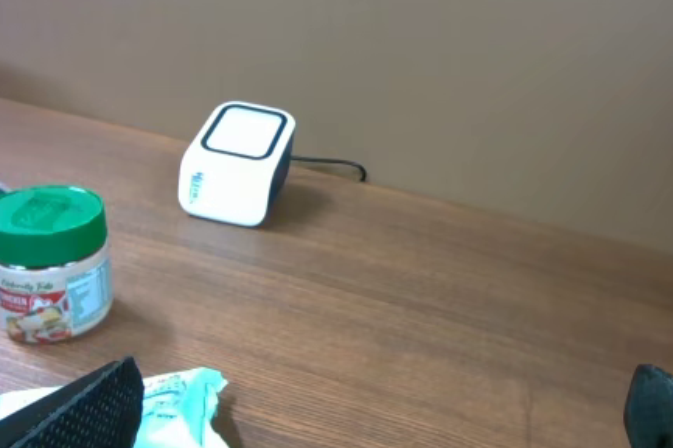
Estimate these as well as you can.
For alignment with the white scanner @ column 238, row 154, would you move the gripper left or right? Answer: Left.
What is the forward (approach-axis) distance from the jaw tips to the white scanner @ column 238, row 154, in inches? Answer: About 15.4 inches.
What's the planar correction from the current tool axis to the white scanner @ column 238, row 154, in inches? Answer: Left by 5.7 inches, down by 3.6 inches.
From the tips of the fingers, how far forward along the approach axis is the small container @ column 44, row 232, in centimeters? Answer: About 18.5 centimeters.
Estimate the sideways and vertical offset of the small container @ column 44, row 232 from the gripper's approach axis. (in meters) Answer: Left by 0.199 meters, down by 0.066 meters.
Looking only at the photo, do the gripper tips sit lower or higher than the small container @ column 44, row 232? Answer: Lower.
